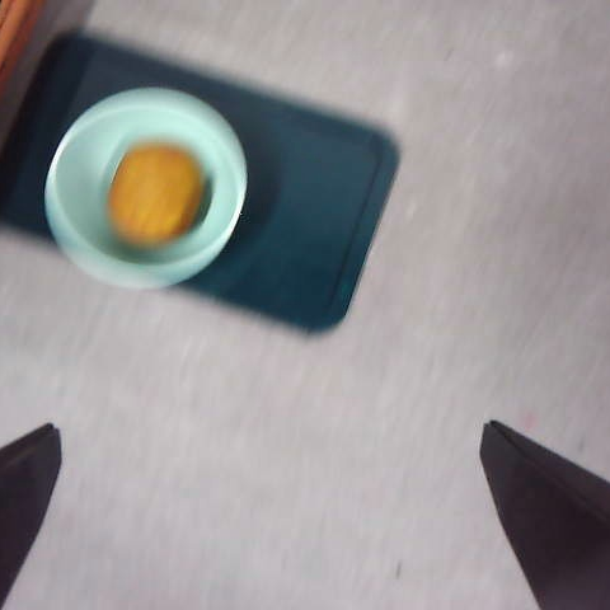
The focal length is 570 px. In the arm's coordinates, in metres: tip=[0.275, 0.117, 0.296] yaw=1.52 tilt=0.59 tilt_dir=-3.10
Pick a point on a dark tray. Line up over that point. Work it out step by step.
Dark tray: pixel (290, 263)
Spot straight below the gripper: (293, 433)
Offset right in the image ≈ -0.002 m
Offset up in the image ≈ 0.117 m
Image right, in the arm's axes = (cos(yaw), sin(yaw)) = (cos(1.52), sin(1.52)) = (0.051, 0.999)
Image up, in the arm's axes = (-sin(yaw), cos(yaw)) = (-0.999, 0.051)
Move = offset right · image right + offset up · image up = -0.002 · (0.051, 0.999) + 0.117 · (-0.999, 0.051) = (-0.117, 0.004) m
New position = tip + move = (0.275, 0.117) + (-0.117, 0.004) = (0.158, 0.121) m
Length of the move = √((-0.117)² + 0.004²) = 0.117 m
Lined up already (within 0.02 m)? 0.117 ≥ 0.02, so no
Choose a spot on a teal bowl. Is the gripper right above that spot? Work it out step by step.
Teal bowl: pixel (131, 117)
Spot straight below the gripper: (293, 433)
Offset right in the image ≈ -0.103 m
Offset up in the image ≈ 0.198 m
Image right, in the arm's axes = (cos(yaw), sin(yaw)) = (cos(1.52), sin(1.52)) = (0.051, 0.999)
Image up, in the arm's axes = (-sin(yaw), cos(yaw)) = (-0.999, 0.051)
Move = offset right · image right + offset up · image up = -0.103 · (0.051, 0.999) + 0.198 · (-0.999, 0.051) = (-0.203, -0.093) m
New position = tip + move = (0.275, 0.117) + (-0.203, -0.093) = (0.072, 0.024) m
Length of the move = √((-0.203)² + (-0.093)²) = 0.223 m
Lined up (within 0.02 m)? 0.223 ≥ 0.02, so no
